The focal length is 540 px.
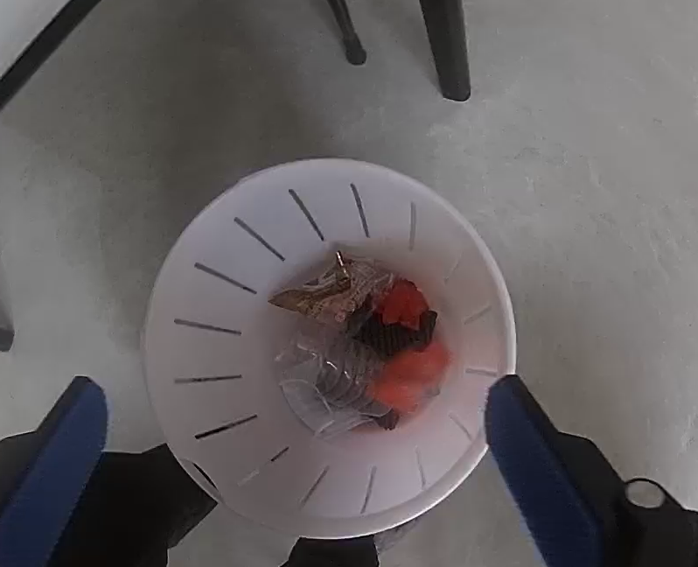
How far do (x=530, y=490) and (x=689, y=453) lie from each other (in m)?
0.894

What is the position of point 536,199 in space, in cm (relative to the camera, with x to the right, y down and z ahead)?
(31.6, -13.5, 86.1)

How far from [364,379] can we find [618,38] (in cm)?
82.6

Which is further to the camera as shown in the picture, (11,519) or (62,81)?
(62,81)

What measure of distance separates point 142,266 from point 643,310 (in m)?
0.901

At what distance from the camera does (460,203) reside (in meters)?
0.882

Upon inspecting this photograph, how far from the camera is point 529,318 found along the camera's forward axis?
2.743ft

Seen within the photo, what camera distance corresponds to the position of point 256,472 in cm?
39.6

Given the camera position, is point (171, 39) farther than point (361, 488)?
Yes

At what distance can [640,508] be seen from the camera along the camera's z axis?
0.070 meters

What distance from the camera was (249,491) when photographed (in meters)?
0.363

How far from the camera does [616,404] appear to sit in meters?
0.789

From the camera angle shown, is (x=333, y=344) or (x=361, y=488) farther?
(x=333, y=344)

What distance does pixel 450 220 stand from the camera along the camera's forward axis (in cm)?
34.9

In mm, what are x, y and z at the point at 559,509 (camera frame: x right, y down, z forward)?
(36, 38, 81)

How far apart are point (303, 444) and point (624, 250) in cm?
63.9

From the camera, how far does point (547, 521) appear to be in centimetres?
8.4
